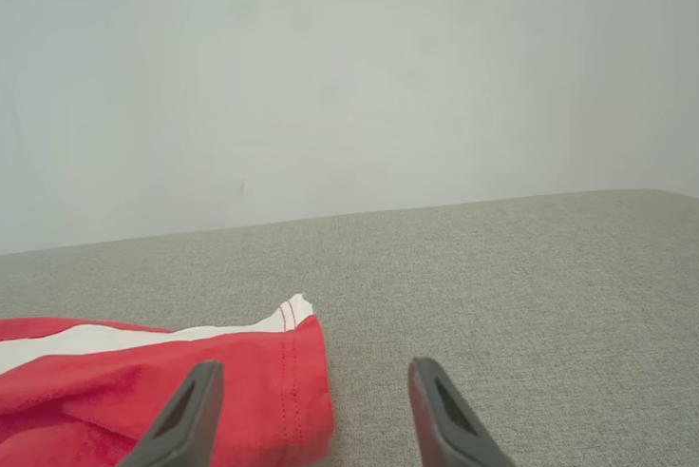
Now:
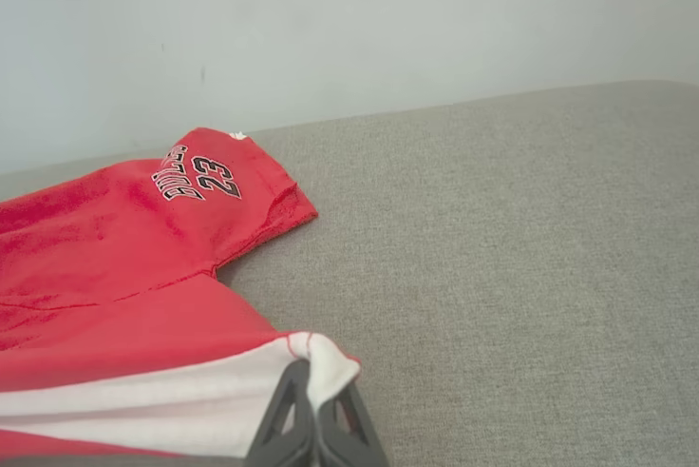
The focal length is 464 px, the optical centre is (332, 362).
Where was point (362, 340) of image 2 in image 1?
[415, 334]
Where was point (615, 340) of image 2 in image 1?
[658, 333]
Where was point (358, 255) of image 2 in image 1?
[401, 279]
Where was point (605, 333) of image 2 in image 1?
[646, 328]
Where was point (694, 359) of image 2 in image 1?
out of view
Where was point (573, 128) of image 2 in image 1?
[573, 209]
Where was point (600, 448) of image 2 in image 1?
[671, 411]
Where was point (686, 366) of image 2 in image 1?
out of view
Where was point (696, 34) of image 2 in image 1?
[657, 166]
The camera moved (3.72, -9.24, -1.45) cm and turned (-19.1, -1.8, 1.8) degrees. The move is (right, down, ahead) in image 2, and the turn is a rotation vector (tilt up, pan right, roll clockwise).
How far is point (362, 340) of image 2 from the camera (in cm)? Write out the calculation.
In image 1: (415, 334)
Lens distortion: small
With the camera's turn undone = (415, 334) rotated by (19.1, 1.8, -1.8) degrees = (434, 165)
Disparity in y = 165 − 340 = -175 px
Pixels from centre = 165 − 362 = -197 px
Depth = (focal length × move down − pixels from centre × move ahead) ÷ disparity = (464 × (-9.24) − (-197) × (-1.45)) ÷ (-175) = (-4287.36 − 285.65) ÷ (-175) = -4573.01 ÷ (-175) = 26.1 cm
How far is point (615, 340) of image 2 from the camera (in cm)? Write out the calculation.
In image 1: (658, 333)
Lens distortion: small
With the camera's turn undone = (658, 333) rotated by (19.1, 1.8, -1.8) degrees = (706, 153)
Disparity in y = 153 − 340 = -187 px
Pixels from centre = 153 − 362 = -209 px
Depth = (focal length × move down − pixels from centre × move ahead) ÷ disparity = (464 × (-9.24) − (-209) × (-1.45)) ÷ (-187) = (-4287.36 − 303.05) ÷ (-187) = -4590.41 ÷ (-187) = 24.5 cm
